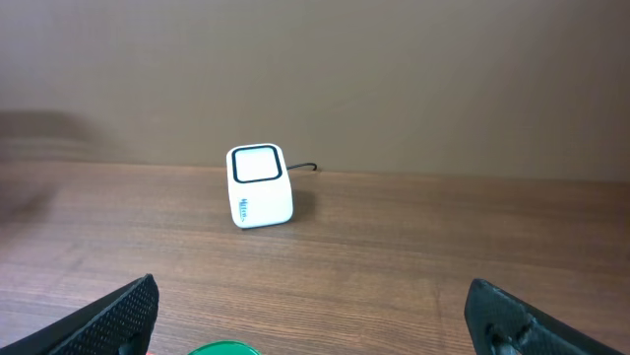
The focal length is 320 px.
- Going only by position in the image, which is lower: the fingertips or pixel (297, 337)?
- pixel (297, 337)
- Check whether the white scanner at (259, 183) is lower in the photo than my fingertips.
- no
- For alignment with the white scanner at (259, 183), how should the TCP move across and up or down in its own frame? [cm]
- 7.9 cm left, 13.3 cm down
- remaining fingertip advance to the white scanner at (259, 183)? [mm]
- 350 mm
